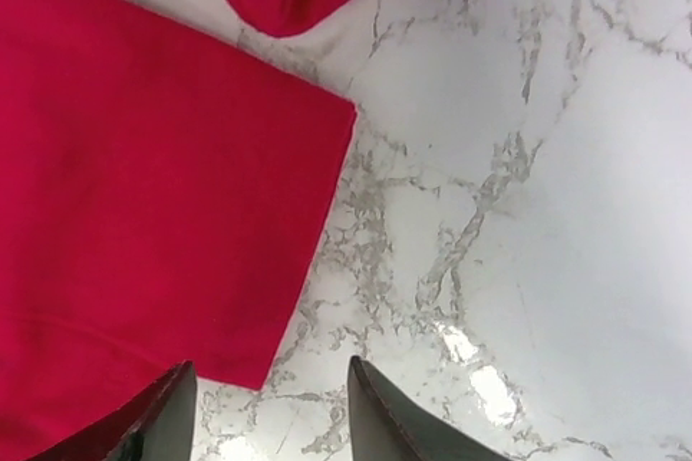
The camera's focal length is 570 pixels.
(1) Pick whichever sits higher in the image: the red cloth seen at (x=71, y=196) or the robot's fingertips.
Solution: The red cloth seen at (x=71, y=196).
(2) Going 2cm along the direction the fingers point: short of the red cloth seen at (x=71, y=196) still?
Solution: Yes.
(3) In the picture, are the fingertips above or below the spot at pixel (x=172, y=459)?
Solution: Above.
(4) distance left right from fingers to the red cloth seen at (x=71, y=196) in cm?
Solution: 5.9cm to the left.
